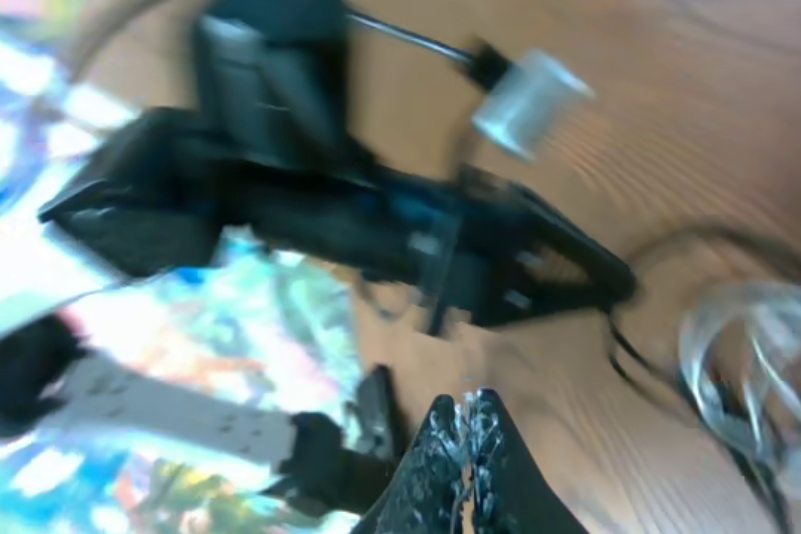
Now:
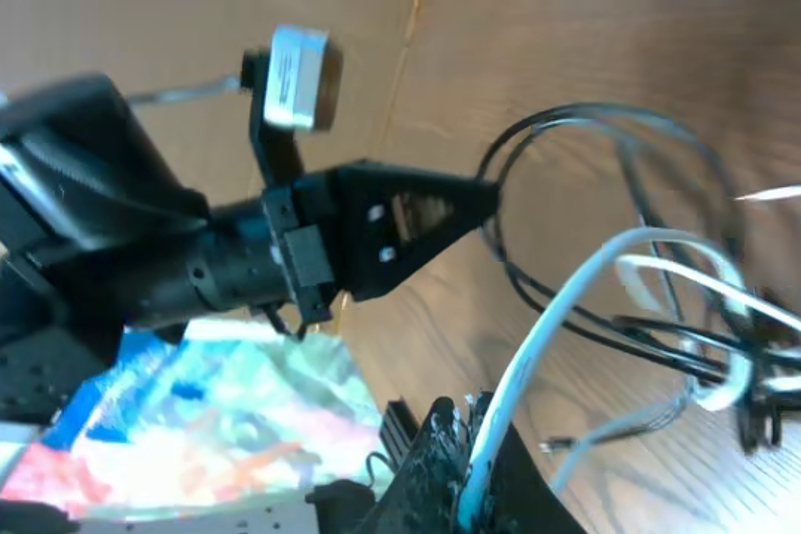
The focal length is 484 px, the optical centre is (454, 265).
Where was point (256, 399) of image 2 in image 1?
[244, 308]
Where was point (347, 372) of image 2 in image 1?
[335, 320]
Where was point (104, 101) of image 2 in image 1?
moved
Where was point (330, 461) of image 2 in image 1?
[282, 393]
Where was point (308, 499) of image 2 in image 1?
[294, 420]
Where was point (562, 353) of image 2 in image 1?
[577, 388]
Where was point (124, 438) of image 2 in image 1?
hidden
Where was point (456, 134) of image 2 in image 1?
[547, 153]
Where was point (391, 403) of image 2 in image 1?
[379, 366]
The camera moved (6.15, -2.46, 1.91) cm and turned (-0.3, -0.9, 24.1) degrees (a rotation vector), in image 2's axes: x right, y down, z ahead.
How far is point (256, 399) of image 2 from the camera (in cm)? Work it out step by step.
Match in image 1: (244, 308)
Lens distortion: small
Without the rotation = (244, 308) rotated by (0.3, 0.9, -24.1) degrees = (288, 385)
Parallax in x = 288 - 256 = 32 px
Pixels from centre = 288 - 454 = -166 px
Depth = (focal length * move right - pixels from centre * move ahead) / parallax = (484 * 6.15 - (-166) * 1.91) / 32 = (2976.6 - (-317.06)) / 32 = 3293.66 / 32 = 102.9 cm
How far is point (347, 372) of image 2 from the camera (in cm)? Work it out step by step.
Match in image 1: (335, 320)
Lens distortion: small
Without the rotation = (335, 320) rotated by (0.3, 0.9, -24.1) degrees = (375, 359)
Parallax in x = 375 - 347 = 28 px
Pixels from centre = 375 - 454 = -79 px
Depth = (focal length * move right - pixels from centre * move ahead) / parallax = (484 * 6.15 - (-79) * 1.91) / 28 = (2976.6 - (-150.89)) / 28 = 3127.49 / 28 = 111.7 cm
